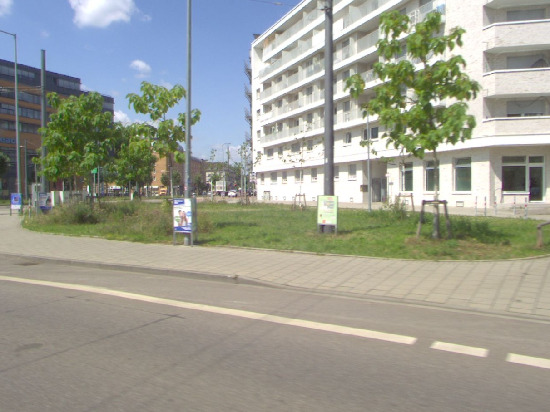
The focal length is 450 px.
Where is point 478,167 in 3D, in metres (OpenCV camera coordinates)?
(13.21, -2.44, 29.01)

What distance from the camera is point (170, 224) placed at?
45.7 ft

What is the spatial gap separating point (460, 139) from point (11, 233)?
14311 mm

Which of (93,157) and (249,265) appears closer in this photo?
(249,265)

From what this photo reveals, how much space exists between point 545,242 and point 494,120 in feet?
61.1

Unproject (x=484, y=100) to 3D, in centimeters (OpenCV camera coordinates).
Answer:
(1317, -634, 2791)

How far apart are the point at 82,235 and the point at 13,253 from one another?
2.89 metres

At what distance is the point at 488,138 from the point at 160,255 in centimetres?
2376

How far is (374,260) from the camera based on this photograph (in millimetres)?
9540

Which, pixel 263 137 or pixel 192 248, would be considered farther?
pixel 263 137

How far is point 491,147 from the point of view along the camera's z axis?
28.2m

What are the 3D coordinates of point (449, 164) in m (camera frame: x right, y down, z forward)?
(12.17, -2.76, 31.15)

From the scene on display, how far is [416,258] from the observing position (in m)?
9.71

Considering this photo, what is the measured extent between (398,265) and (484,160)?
74.5ft

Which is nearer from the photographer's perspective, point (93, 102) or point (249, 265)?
point (249, 265)

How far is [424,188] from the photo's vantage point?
33.6m

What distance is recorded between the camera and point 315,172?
4878cm

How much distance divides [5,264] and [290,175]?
1750 inches

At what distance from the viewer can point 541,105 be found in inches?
1099

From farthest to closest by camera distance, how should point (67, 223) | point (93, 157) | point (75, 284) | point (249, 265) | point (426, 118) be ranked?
point (93, 157) → point (67, 223) → point (426, 118) → point (249, 265) → point (75, 284)

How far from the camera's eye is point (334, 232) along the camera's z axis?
13.9 metres

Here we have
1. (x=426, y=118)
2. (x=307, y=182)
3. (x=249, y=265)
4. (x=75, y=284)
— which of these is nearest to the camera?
(x=75, y=284)

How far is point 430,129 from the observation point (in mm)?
11802
